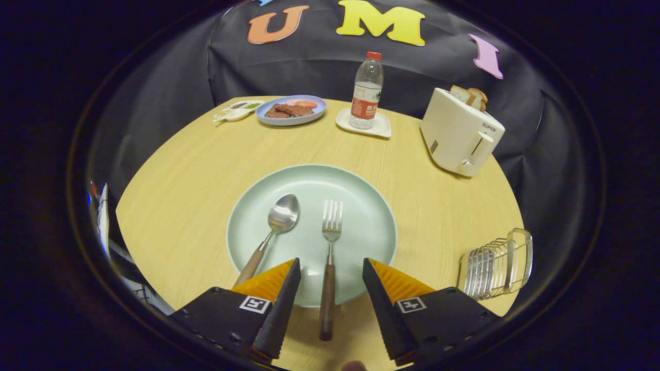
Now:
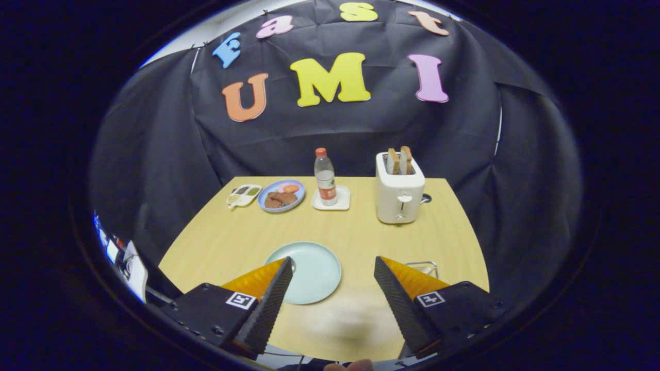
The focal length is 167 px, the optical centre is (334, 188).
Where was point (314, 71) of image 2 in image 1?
[366, 10]
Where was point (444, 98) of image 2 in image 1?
[499, 75]
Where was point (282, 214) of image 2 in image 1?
[288, 129]
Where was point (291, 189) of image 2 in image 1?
[306, 105]
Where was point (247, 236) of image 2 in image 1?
[225, 157]
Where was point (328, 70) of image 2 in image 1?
[382, 12]
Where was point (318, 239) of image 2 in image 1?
[345, 170]
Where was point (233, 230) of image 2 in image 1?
[210, 149]
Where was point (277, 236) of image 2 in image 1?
[273, 158]
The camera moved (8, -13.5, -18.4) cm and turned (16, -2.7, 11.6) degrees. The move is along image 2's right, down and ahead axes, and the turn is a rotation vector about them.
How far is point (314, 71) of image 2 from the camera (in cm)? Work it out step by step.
Match in image 1: (366, 10)
Lens distortion: too large to triangulate
Estimated depth: about 57.5 cm
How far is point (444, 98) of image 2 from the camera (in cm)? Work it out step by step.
Match in image 1: (499, 75)
Lens distortion: too large to triangulate
Estimated depth: about 51.7 cm
